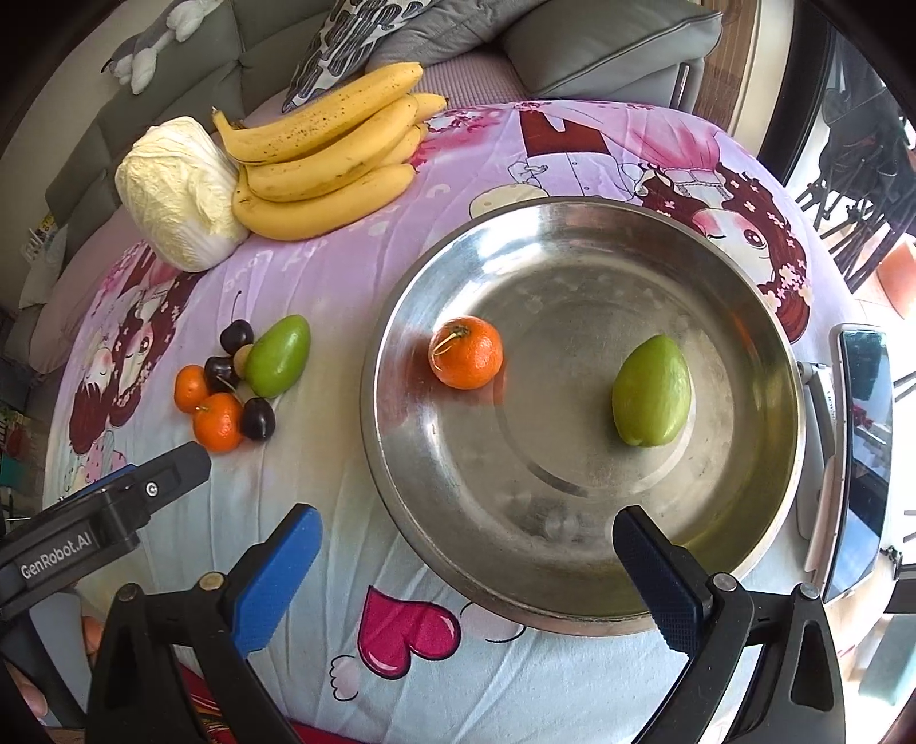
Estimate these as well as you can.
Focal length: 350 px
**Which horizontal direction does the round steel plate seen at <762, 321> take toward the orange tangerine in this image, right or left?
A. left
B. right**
A

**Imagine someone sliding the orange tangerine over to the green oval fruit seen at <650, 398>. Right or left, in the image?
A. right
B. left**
A

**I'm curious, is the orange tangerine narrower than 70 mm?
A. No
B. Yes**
B

